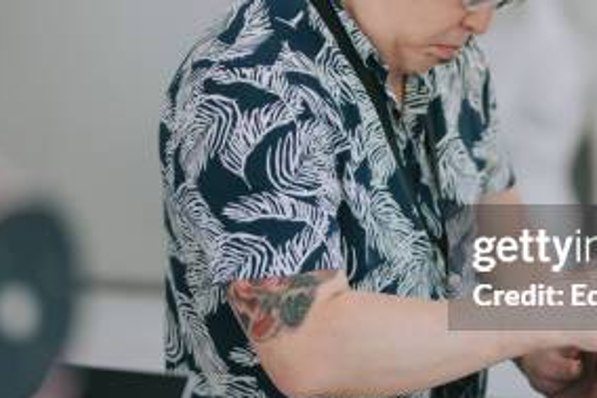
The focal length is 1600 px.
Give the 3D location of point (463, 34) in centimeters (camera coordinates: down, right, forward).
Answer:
(-21, 22, 209)

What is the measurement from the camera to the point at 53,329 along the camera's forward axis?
3.35 ft

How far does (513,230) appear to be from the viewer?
7.63 feet

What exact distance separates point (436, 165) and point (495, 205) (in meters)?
0.20

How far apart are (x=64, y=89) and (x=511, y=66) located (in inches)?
72.1

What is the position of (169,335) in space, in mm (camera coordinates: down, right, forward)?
(186, -176, 2201)

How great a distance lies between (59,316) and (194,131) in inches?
36.8

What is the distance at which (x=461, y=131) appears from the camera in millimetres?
2273

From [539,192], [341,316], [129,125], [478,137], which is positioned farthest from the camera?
[129,125]

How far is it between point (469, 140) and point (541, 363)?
0.36 metres

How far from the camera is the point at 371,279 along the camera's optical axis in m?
2.04

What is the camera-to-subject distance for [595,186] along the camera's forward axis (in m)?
4.63

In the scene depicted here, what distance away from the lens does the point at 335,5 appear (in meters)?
2.06

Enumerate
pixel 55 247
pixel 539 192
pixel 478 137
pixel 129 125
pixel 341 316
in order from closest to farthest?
1. pixel 55 247
2. pixel 341 316
3. pixel 478 137
4. pixel 539 192
5. pixel 129 125

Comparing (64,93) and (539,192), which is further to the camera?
(64,93)

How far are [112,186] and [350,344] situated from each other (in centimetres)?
386

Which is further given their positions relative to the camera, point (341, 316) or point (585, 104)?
point (585, 104)

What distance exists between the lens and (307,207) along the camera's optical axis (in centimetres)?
189

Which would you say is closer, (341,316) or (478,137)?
(341,316)

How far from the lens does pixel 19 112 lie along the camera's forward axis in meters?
5.81

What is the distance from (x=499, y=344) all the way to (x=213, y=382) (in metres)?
0.42

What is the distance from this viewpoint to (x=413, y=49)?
6.85 ft

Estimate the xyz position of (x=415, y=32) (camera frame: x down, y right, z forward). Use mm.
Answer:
(-215, 151, 2066)
